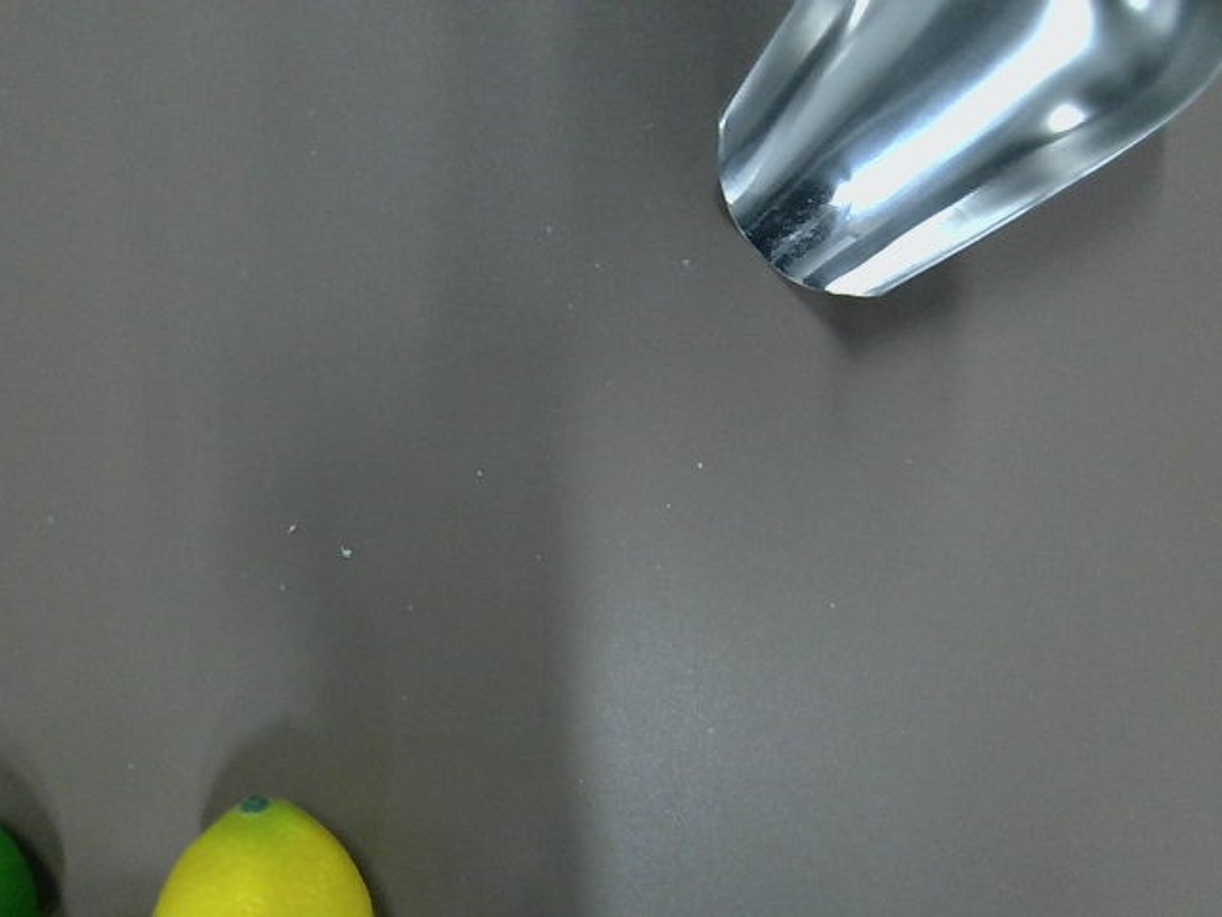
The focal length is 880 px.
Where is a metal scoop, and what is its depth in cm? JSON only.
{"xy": [955, 136], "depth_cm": 24.9}
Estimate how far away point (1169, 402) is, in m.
0.274
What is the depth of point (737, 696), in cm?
29.2
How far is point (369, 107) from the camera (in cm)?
27.8
